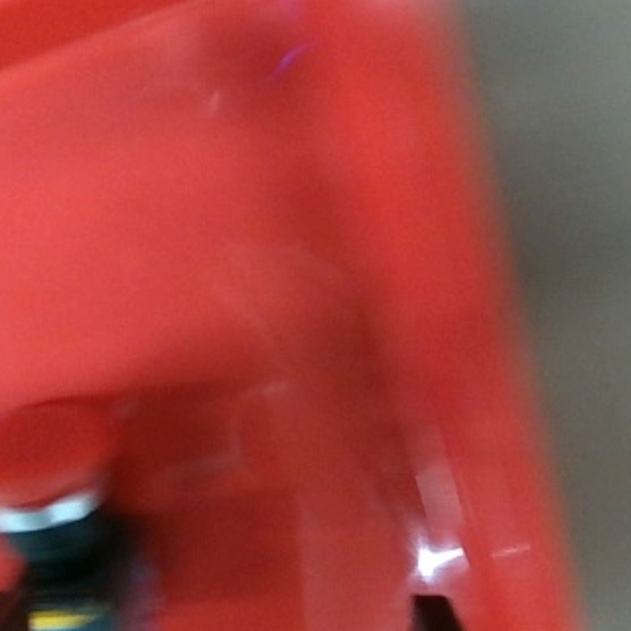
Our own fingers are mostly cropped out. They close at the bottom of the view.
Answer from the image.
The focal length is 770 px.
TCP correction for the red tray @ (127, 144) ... left: 0.9 inches; up: 4.1 inches
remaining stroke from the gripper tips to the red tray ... 0.8 inches
